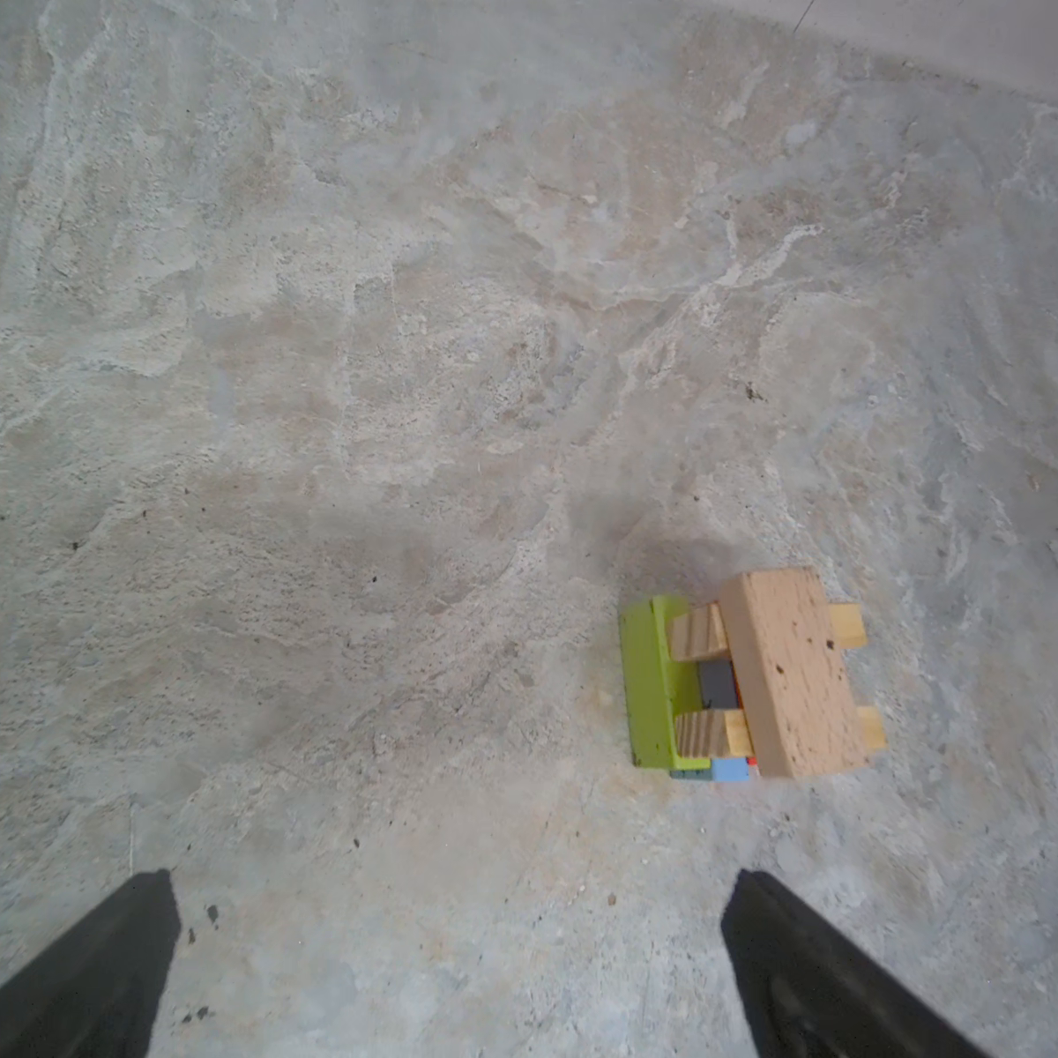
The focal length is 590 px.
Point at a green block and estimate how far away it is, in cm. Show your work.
Pixel: (659, 681)
Opposite edges: (625, 690), (698, 680)
Apparent size = √((698 - 625)² + (690 - 680)²) = 74 px
True size ≈ 2.9 cm
Depth = focal length · true size / apparent size = 590 · 2.9 / 74 = 23.1 cm
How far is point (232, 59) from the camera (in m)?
0.298
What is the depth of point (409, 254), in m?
0.287
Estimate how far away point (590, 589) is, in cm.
25.7
